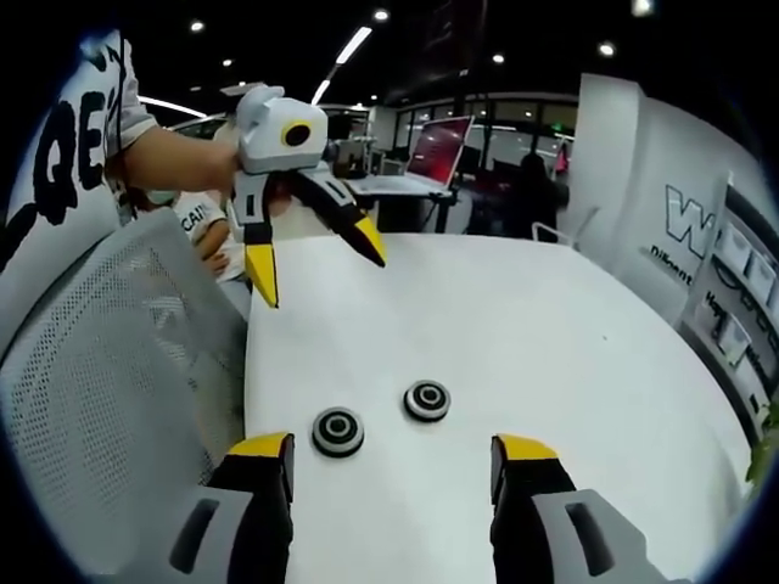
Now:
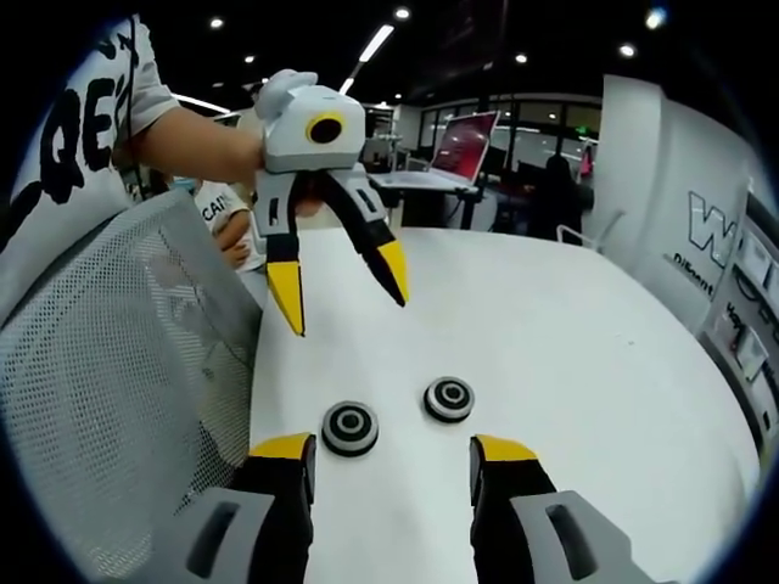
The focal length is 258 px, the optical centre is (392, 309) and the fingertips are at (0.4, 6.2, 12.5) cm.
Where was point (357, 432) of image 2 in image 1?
[344, 435]
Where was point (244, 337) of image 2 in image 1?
[228, 347]
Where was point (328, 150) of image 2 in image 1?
[299, 151]
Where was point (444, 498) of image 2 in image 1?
[429, 496]
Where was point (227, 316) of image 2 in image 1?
[210, 326]
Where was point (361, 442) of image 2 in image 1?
[349, 444]
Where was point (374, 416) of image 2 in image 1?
[359, 420]
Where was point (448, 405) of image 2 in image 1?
[426, 407]
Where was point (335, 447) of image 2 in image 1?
[324, 449]
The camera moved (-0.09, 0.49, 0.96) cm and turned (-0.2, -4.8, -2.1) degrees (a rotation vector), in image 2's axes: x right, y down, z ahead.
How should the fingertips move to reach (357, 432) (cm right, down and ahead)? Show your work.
Match in image 1: (344, 435)
Lens distortion: small
Without the rotation = (344, 435) rotated by (0.2, 4.8, 2.1) degrees = (362, 431)
Shift in x = 362 - 357 = 5 px, too small to triangulate
Depth by eye ~ 17.1 cm
Right of the camera ~ -2.6 cm
Down from the camera ~ 8.9 cm
From the fingertips = (right, down, depth) - fingertips = (-2.6, 8.9, 17.1) - (0.4, 6.2, 12.5) = (-3.0, 2.7, 4.6) cm
If I closed now, would that point be between the fingertips? no
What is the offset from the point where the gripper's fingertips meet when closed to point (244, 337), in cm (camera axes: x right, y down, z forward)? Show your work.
Match in image 1: (228, 347)
Lens distortion: too large to triangulate
Depth by eye ~ 24.7 cm
Right of the camera ~ -16.2 cm
Down from the camera ~ 3.1 cm
From the fingertips = (right, down, depth) - fingertips = (-16.2, 3.1, 24.7) - (0.4, 6.2, 12.5) = (-16.6, -3.1, 12.2) cm
If I closed now, would that point be between the fingertips? no
